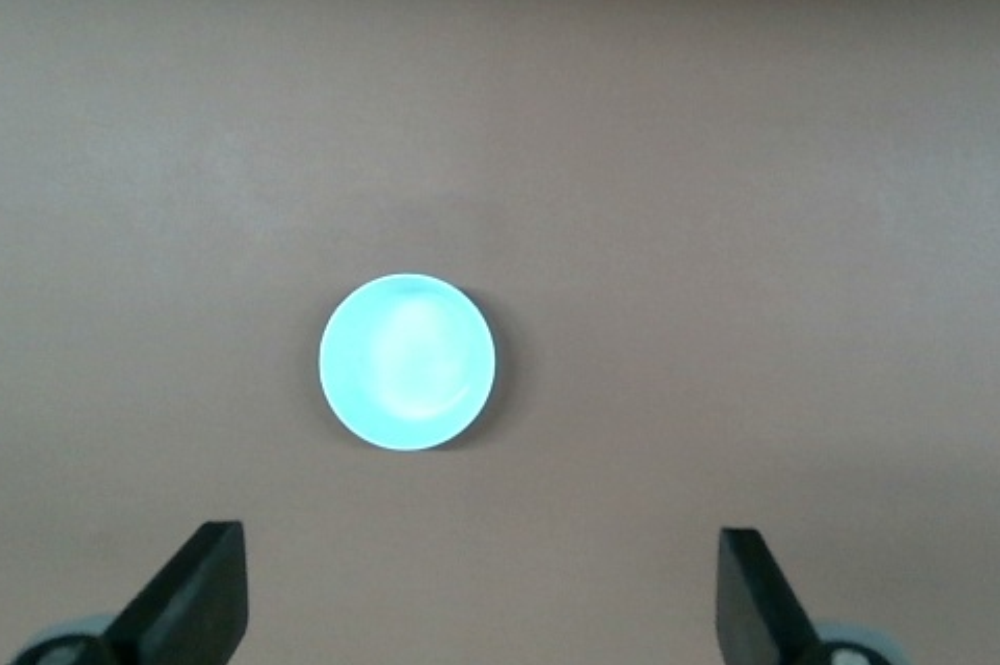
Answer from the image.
Question: Determine the axial distance between the fingertips and the blue bowl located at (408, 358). Round it.
Answer: 42cm.

Question: I need to center on the blue bowl. Shift left or right?
Answer: Left.

